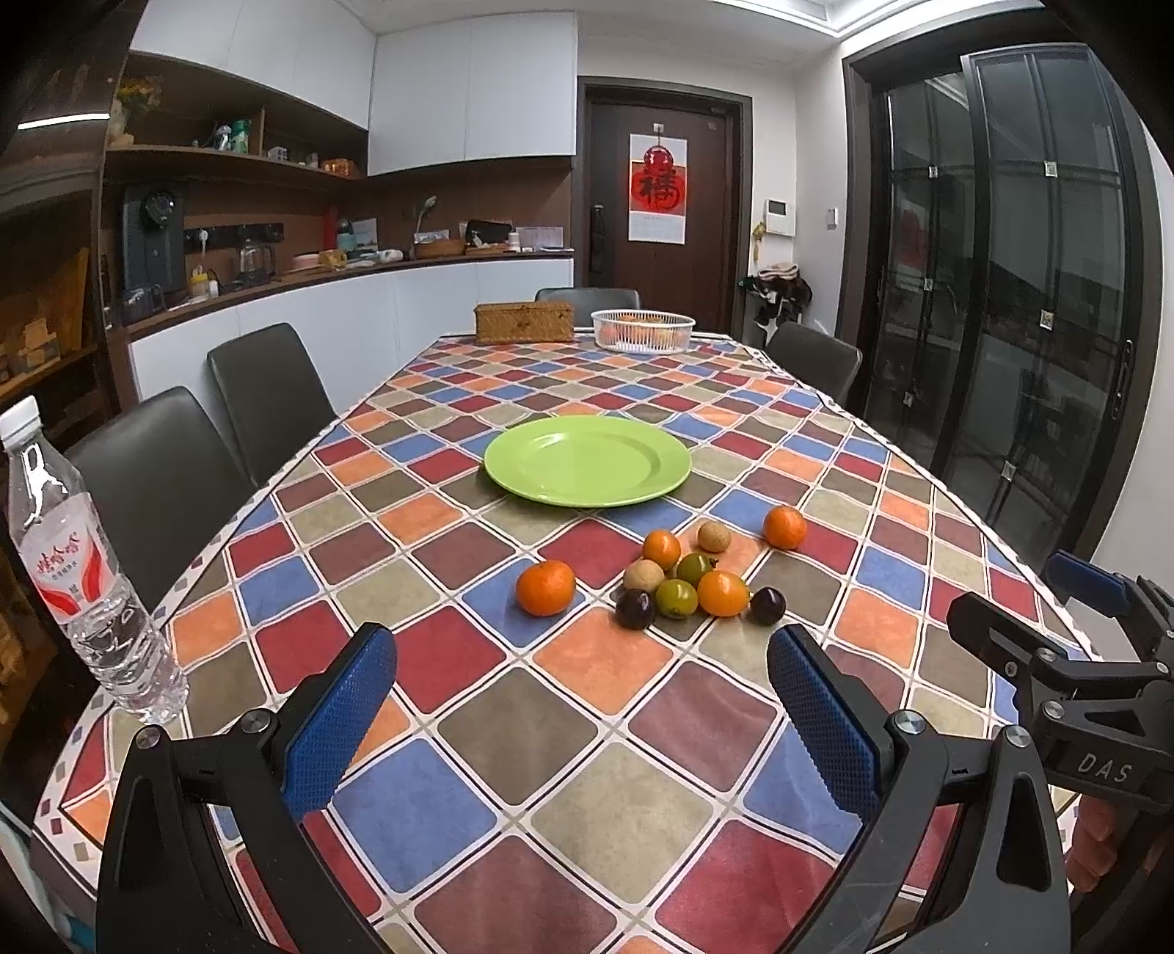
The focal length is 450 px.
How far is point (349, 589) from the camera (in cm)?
31.6
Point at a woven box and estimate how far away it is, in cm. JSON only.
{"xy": [511, 323], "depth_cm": 107.6}
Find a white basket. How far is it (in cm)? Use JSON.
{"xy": [633, 332], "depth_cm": 100.4}
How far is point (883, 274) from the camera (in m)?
1.54
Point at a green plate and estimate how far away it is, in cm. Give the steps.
Location: (577, 459)
Edges: (484, 461), (690, 461)
Size in the image = 690 − 484 = 206 px
Real size ≈ 21.7 cm
Depth = focal length × real size ÷ size in the image = 450 × 21.7 ÷ 206 = 47.4 cm
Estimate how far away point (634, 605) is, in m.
0.29
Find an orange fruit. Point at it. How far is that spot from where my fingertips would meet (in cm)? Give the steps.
Where the fingertips would meet: pixel (581, 617), depth ≈ 13.1 cm
Orange fruit: pixel (544, 591), depth ≈ 28.8 cm
Ahead = object depth − fingertip depth = 28.8 − 13.1 = 15.7 cm
Right of the fingertips ≈ -2.5 cm
Down from the fingertips ≈ 2.5 cm
Straight-line distance = √(ahead² + right² + down²) = √(15.7² + (-2.5)² + 2.5²) = 16.1 cm
